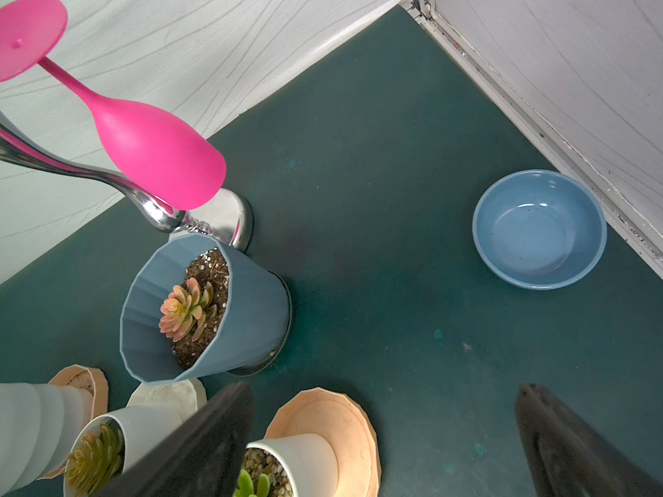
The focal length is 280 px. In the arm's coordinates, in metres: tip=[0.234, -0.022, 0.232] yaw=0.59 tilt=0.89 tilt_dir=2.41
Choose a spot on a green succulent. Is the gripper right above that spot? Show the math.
Green succulent: pixel (94, 463)
Spot straight below the gripper: (439, 381)
Error right in the image ≈ -0.360 m
Error up in the image ≈ -0.080 m
Image right, in the arm's axes = (cos(yaw), sin(yaw)) = (cos(0.59), sin(0.59)) = (0.831, 0.556)
Image up, in the arm's axes = (-sin(yaw), cos(yaw)) = (-0.556, 0.831)
Move = error right * image right + error up * image up = -0.360 * (0.831, 0.556) + (-0.080) * (-0.556, 0.831) = (-0.255, -0.267) m
Goal = tip + move = (0.234, -0.022) + (-0.255, -0.267) = (-0.021, -0.289) m
Length of the move = sqrt((-0.255)^2 + (-0.267)^2) = 0.369 m
Lined up (within 0.02 m)? 0.369 >= 0.02, so no
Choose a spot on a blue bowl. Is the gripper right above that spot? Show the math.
Blue bowl: pixel (539, 226)
Spot straight below the gripper: (439, 381)
Error right in the image ≈ 0.122 m
Error up in the image ≈ 0.150 m
Image right, in the arm's axes = (cos(yaw), sin(yaw)) = (cos(0.59), sin(0.59)) = (0.831, 0.556)
Image up, in the arm's axes = (-sin(yaw), cos(yaw)) = (-0.556, 0.831)
Move = error right * image right + error up * image up = 0.122 * (0.831, 0.556) + 0.150 * (-0.556, 0.831) = (0.018, 0.192) m
Goal = tip + move = (0.234, -0.022) + (0.018, 0.192) = (0.252, 0.170) m
Length of the move = sqrt(0.018^2 + 0.192^2) = 0.193 m
Lined up (within 0.02 m)? 0.193 >= 0.02, so no
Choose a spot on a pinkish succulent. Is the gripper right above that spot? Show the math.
Pinkish succulent: pixel (185, 309)
Spot straight below the gripper: (439, 381)
Error right in the image ≈ -0.246 m
Error up in the image ≈ 0.062 m
Image right, in the arm's axes = (cos(yaw), sin(yaw)) = (cos(0.59), sin(0.59)) = (0.831, 0.556)
Image up, in the arm's axes = (-sin(yaw), cos(yaw)) = (-0.556, 0.831)
Move = error right * image right + error up * image up = -0.246 * (0.831, 0.556) + 0.062 * (-0.556, 0.831) = (-0.239, -0.085) m
Goal = tip + move = (0.234, -0.022) + (-0.239, -0.085) = (-0.005, -0.107) m
Length of the move = sqrt((-0.239)^2 + (-0.085)^2) = 0.254 m
Lined up (within 0.02 m)? 0.254 >= 0.02, so no
